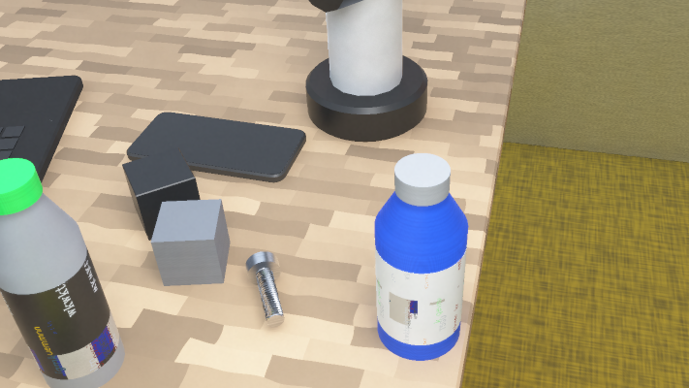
Point (x=17, y=230) sits 373 mm from the camera.
Subtracting the depth of the block at pixel (x=159, y=184) from that of the phone at pixel (x=222, y=145) gives 96 mm.
The distance from the camera to point (x=394, y=214) comes out to 398 mm.
